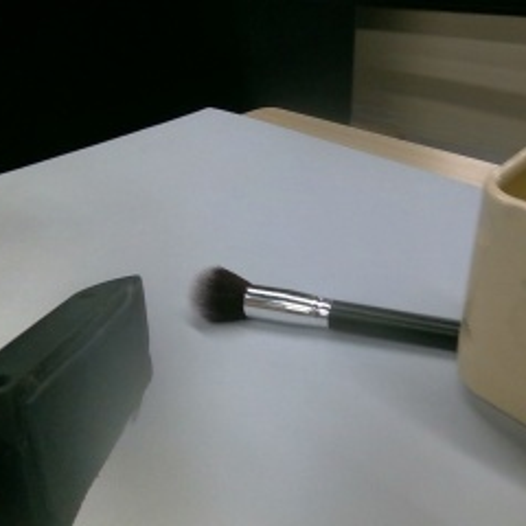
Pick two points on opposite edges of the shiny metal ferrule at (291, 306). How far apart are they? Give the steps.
Physical size: about 5.1 cm
Edge pixels: (243, 300), (330, 311)
Size in pixels = sqrt((330 - 243)^2 + (311 - 300)^2) = 88 px
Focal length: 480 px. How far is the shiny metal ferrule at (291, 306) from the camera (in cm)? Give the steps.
Depth = focal length * physical size / size in pixels = 480 * 5.1 / 88 = 27.8 cm
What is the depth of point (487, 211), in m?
0.179
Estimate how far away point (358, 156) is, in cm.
48.2
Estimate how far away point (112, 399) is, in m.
0.075
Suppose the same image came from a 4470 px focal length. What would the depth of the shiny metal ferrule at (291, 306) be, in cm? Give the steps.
Depth = focal length * physical size / size in pixels = 4470 * 5.1 / 88 = 259.1 cm
